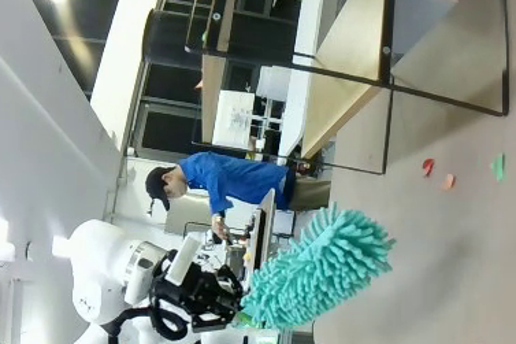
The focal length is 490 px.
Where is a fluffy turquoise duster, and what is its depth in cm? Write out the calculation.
Pixel: (342, 248)
Opposite edges: (291, 247), (342, 301)
Size in the image = √((342 − 291)² + (301 − 247)²) = 74 px
True size ≈ 9.6 cm
Distance = focal length × true size / size in the image = 490 × 9.6 / 74 = 63.6 cm
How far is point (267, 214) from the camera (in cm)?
252.1
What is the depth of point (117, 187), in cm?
560.3
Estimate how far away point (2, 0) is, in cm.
232.3
